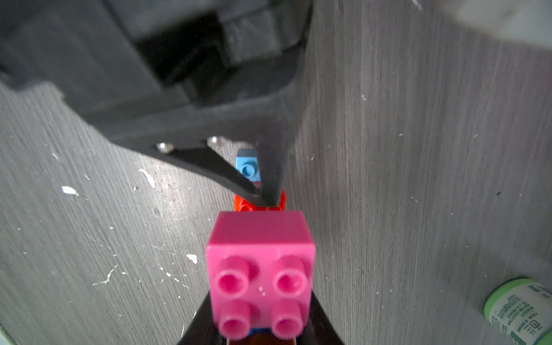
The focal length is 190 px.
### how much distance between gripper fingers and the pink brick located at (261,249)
1.9 in

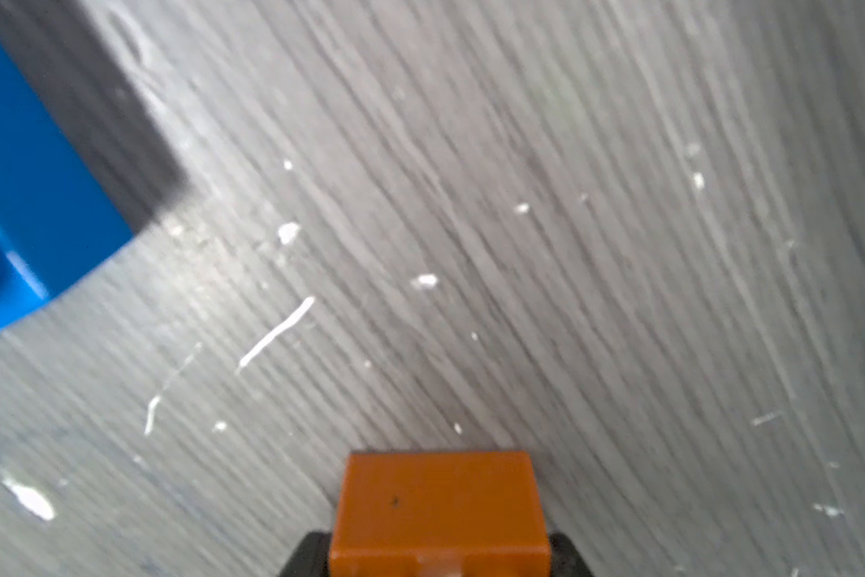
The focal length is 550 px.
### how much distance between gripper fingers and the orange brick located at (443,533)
0.8 in

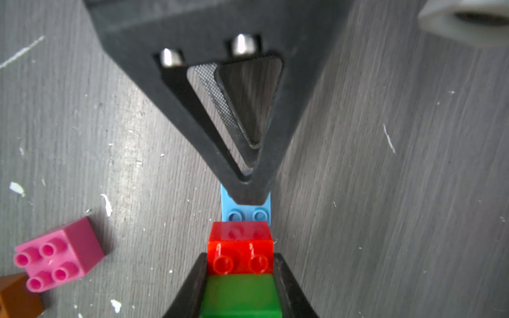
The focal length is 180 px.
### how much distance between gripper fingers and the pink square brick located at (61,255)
4.6 in

